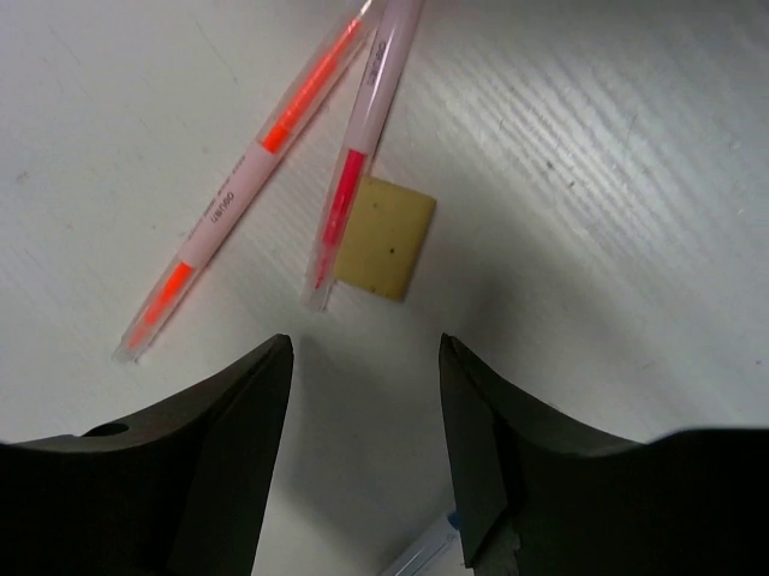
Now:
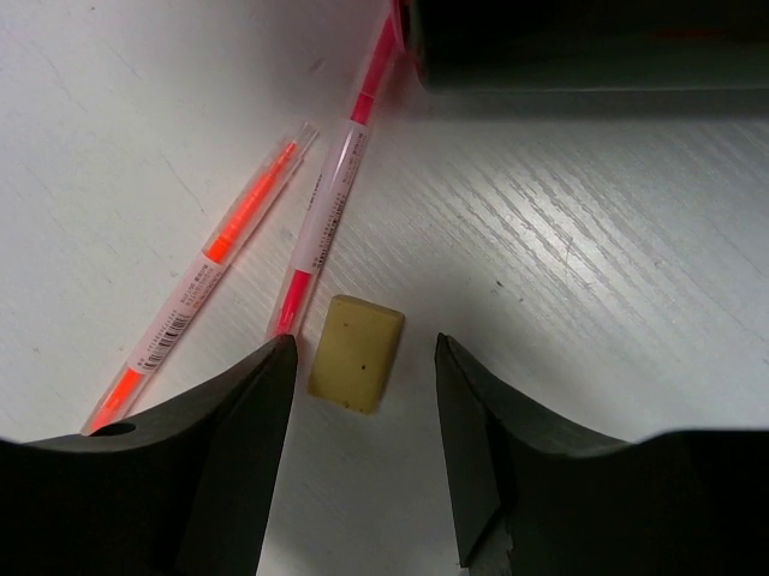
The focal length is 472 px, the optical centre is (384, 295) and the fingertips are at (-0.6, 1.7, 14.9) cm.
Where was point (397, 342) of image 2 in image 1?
[428, 226]
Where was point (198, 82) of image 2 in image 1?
out of view
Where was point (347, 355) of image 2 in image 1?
[376, 237]
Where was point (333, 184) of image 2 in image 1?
[385, 61]
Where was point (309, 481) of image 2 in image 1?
[337, 366]
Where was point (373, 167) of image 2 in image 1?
[427, 35]
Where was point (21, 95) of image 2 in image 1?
out of view
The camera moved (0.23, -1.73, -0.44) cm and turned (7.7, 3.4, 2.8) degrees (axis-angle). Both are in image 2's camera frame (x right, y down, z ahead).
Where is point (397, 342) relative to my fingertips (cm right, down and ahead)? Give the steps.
In image 1: (428, 226)
Lens distortion: small
With the camera's turn undone = (428, 226) rotated by (-7.7, -3.4, -2.8) degrees = (398, 289)
Shift in y = 289 - 342 = -53 px
Pixels from centre = 289 - 295 = -6 px
Depth = (focal length * move down - pixels from centre * move ahead) / shift = (472 * (-1.73) - (-6) * (-0.44)) / (-53) = (-816.56 - 2.64) / (-53) = -819.2 / (-53) = 15.5 cm
Right of the camera = (x - centre x) * depth / focal length = (397 - 384) * 15.5 / 472 = 0.4 cm
Down from the camera = (y - centre y) * depth / focal length = (342 - 295) * 15.5 / 472 = 1.5 cm
Offset = (right, down, depth) - fingertips = (0.4, 1.5, 15.5) - (-0.6, 1.7, 14.9) = (1.0, -0.2, 0.6) cm
Is that point where the fingertips would close? yes
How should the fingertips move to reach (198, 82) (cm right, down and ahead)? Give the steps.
In image 1: out of view, so can't triangulate
Estimated depth ≈ 15.5 cm
Right of the camera = (x - centre x) * depth / focal length = (198 - 384) * 15.5 / 472 = -6.1 cm
Down from the camera = (y - centre y) * depth / focal length = (82 - 295) * 15.5 / 472 = -7.0 cm
Offset = (right, down, depth) - fingertips = (-6.1, -7.0, 15.5) - (-0.6, 1.7, 14.9) = (-5.5, -8.7, 0.6) cm
Is that point where the fingertips would close? no
